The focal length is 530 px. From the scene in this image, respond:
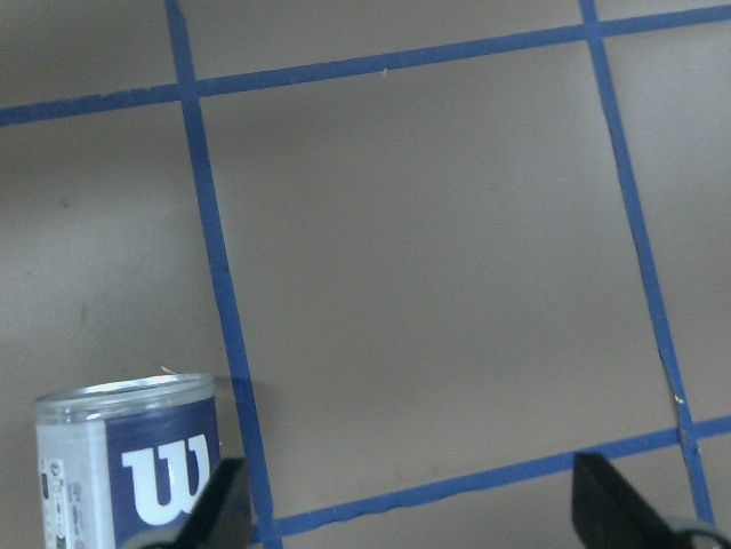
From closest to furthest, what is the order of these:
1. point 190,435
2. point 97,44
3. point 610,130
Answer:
point 190,435 → point 97,44 → point 610,130

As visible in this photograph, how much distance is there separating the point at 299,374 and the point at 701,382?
0.230 metres

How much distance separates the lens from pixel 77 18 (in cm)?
29.0

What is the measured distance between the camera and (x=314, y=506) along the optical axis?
282 millimetres

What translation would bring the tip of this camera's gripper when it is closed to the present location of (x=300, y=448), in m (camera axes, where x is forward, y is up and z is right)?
(0.123, -0.034, -0.047)

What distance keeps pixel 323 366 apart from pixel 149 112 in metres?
0.168

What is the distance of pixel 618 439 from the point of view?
0.297m

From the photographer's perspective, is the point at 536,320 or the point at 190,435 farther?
the point at 536,320

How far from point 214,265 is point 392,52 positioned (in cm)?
15.7

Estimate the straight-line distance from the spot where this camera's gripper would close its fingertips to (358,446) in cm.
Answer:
13.1

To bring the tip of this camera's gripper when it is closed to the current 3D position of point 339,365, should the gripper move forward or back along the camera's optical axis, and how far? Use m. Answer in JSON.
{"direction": "forward", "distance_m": 0.127}

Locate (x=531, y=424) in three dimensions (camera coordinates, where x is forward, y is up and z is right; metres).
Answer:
(0.294, -0.082, 0.091)

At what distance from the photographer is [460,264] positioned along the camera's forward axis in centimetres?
29.8

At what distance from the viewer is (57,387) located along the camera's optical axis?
27.5 cm

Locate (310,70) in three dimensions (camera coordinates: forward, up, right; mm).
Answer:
(298, 116, -32)

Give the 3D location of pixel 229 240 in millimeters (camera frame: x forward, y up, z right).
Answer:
(288, 19, -75)

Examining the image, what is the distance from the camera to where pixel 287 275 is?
0.948ft

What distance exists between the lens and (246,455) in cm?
28.0

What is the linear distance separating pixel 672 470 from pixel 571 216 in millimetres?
154

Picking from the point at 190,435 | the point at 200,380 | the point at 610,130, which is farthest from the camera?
the point at 610,130

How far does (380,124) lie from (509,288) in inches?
4.65

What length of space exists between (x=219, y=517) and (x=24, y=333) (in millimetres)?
216

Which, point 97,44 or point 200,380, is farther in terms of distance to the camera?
point 97,44

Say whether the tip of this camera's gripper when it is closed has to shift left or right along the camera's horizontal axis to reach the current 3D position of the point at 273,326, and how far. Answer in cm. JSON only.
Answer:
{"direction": "left", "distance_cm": 6.3}

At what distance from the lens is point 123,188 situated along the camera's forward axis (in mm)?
285

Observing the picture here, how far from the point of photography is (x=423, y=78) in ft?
0.996
